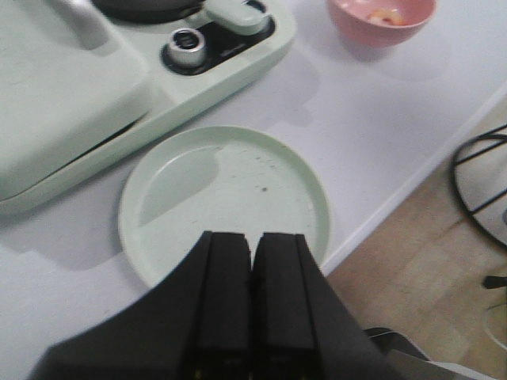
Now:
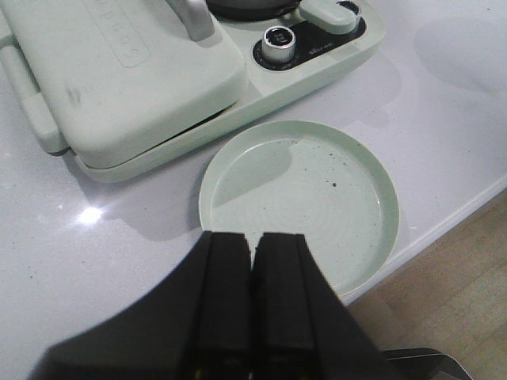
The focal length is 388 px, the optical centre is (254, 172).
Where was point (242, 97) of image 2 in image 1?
[154, 107]
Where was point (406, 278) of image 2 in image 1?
[352, 263]
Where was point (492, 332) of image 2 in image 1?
[434, 303]
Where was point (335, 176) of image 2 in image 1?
[265, 180]
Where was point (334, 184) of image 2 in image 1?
[265, 189]
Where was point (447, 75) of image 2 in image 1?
[361, 67]
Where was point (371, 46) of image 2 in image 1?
[284, 44]
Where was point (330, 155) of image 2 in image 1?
[258, 159]
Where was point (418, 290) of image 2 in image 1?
[364, 273]
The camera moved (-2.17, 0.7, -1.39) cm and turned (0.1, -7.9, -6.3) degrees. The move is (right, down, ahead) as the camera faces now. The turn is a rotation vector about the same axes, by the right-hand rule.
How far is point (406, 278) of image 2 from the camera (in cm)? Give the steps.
Same point in image 1: (352, 263)
Lens distortion: small
With the camera's turn undone = (352, 263) rotated by (-0.1, 7.9, 6.3) degrees = (400, 281)
Shift in x = 400 - 406 = -6 px, too small to triangulate
Depth by eye ≈ 110.1 cm
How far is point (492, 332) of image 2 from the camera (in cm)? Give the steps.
Same point in image 1: (434, 303)
Lens distortion: small
With the camera's turn undone = (434, 303) rotated by (-0.1, 7.9, 6.3) degrees = (487, 337)
Shift in x = 487 - 492 = -5 px, too small to triangulate
Depth by eye ≈ 102.5 cm
